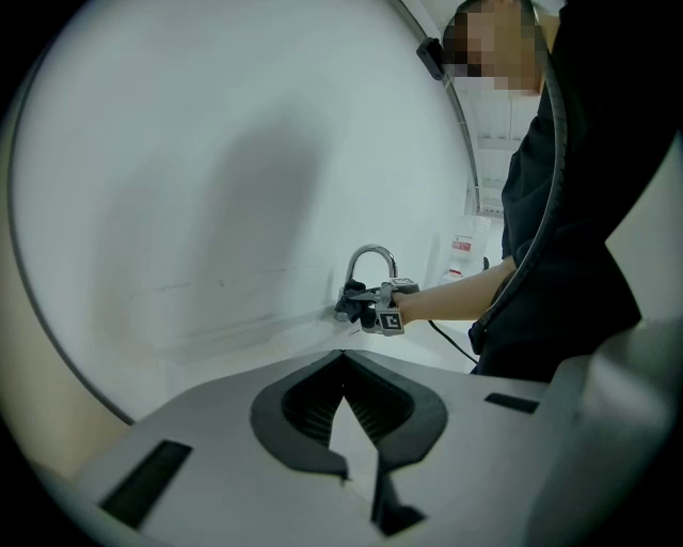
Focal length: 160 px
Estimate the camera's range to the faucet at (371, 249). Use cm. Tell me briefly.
Seen from the camera, the faucet at (371, 249) lies at a depth of 43.8 centimetres.
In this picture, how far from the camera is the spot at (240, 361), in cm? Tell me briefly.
The z-distance from the camera to the spot at (240, 361) is 30.4 centimetres.
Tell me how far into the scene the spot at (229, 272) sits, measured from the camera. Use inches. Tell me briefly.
The camera is separated from the spot at (229, 272) by 12.6 inches.
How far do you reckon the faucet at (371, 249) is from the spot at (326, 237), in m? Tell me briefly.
distance from the faucet at (371, 249) to the spot at (326, 237) is roughly 0.146 metres
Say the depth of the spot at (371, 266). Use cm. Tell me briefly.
Seen from the camera, the spot at (371, 266) lies at a depth of 68.0 centimetres.
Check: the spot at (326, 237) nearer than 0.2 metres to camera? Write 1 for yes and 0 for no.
0
